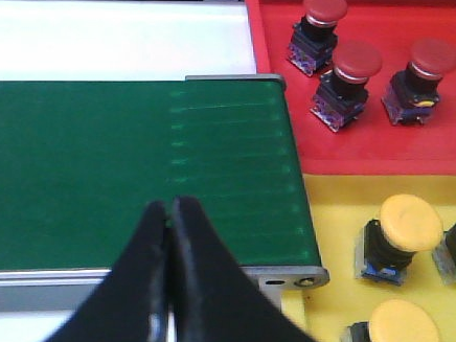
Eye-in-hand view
What planar move lines the claw up with the yellow button at <403, 331>, no forward motion? [mm]
121 to the right, then 143 down
Could you tell me how far to the left or right the red button at <356, 59> is from the fingers? [mm]
141 to the right
How far does the TCP still need to travel forward to reach the level of the red button at <356, 59>? [mm] Just the number.
292
left or right to line up w/ the red-capped button at <325, 6>?
right
Along the gripper's pointing direction, how far is the fingertip plane from the red-capped button at <325, 6>? [mm] Just the number.
346
